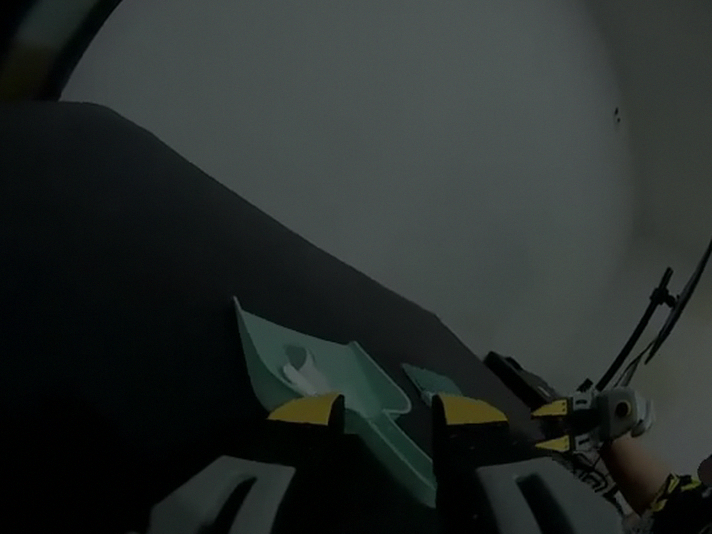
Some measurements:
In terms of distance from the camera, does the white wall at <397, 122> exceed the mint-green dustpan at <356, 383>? Yes.
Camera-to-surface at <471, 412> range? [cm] 8.8 cm.
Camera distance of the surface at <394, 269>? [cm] 82.3 cm.
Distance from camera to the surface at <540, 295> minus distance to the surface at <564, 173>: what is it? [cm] 28.6 cm.
